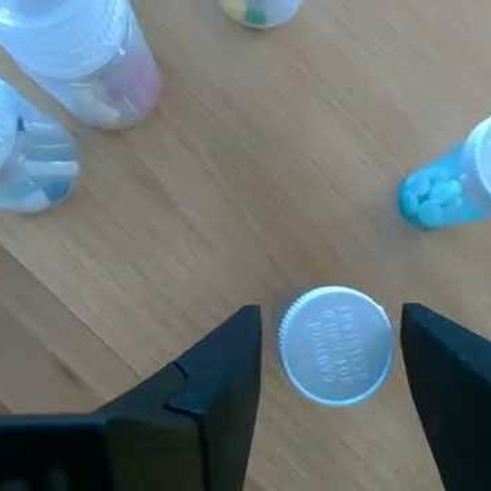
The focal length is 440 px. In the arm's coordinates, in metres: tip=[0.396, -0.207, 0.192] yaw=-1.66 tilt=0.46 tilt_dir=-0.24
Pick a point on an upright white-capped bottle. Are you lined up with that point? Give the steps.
Upright white-capped bottle: pixel (334, 345)
Going straight down, the gripper lands at: (340, 320)
Error right in the image ≈ -0.003 m
Error up in the image ≈ -0.005 m
Image right, in the arm's axes = (cos(yaw), sin(yaw)) = (cos(-1.66), sin(-1.66)) = (-0.089, -0.996)
Image up, in the arm's axes = (-sin(yaw), cos(yaw)) = (0.996, -0.089)
Move = error right × image right + error up × image up = -0.003 × (-0.089, -0.996) + (-0.005) × (0.996, -0.089) = (-0.005, 0.003) m
Target = tip + move = (0.396, -0.207) + (-0.005, 0.003) = (0.391, -0.204) m
Length of the move = √((-0.005)² + 0.003²) = 0.006 m
Lined up (within 0.02 m)? 0.006 < 0.02, so yes
